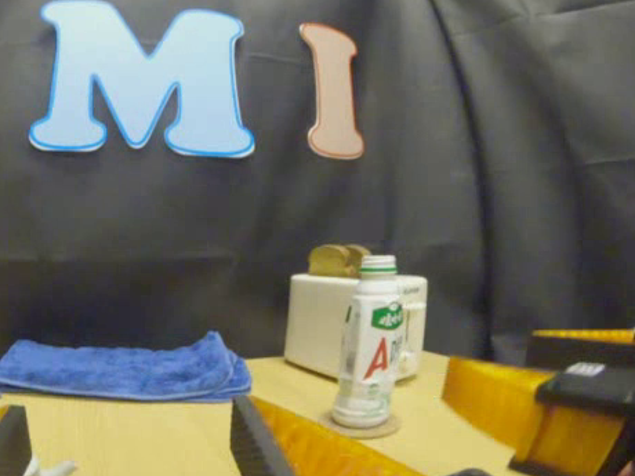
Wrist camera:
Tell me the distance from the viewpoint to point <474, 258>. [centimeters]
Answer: About 94.7 cm.
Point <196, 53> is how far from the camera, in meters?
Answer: The camera is 0.718 m from point <196, 53>.
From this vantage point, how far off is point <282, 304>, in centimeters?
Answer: That's 79.6 cm.
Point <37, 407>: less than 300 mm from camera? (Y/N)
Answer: N
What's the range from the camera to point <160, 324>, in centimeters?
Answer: Around 67.3 cm.
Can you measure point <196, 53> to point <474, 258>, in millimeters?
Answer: Roughly 742 mm in a straight line.
